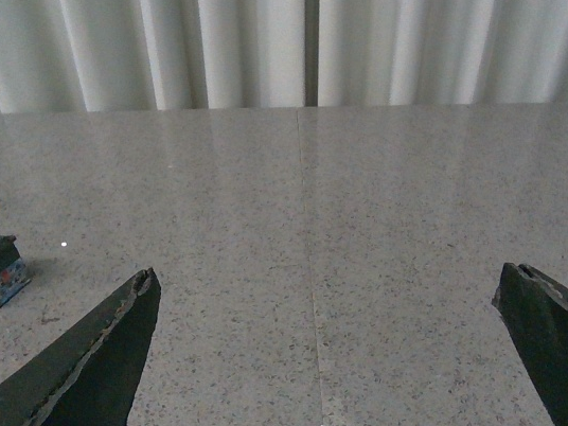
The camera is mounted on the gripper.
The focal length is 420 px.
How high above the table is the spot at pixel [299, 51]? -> 0.082 m
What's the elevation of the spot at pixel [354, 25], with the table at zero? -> 0.117 m
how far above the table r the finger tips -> 0.160 m
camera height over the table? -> 0.230 m
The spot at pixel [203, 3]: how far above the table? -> 0.151 m
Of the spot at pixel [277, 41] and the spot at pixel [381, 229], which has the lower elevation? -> The spot at pixel [381, 229]
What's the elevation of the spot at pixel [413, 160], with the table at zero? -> 0.000 m
